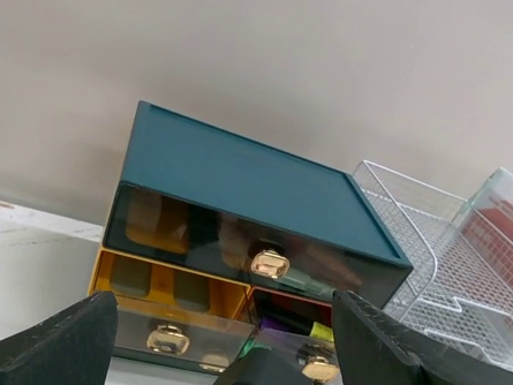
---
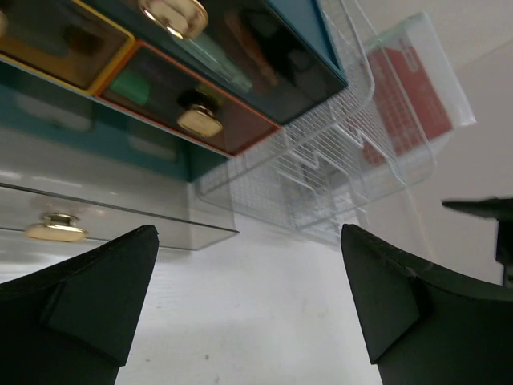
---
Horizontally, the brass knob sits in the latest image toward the left.
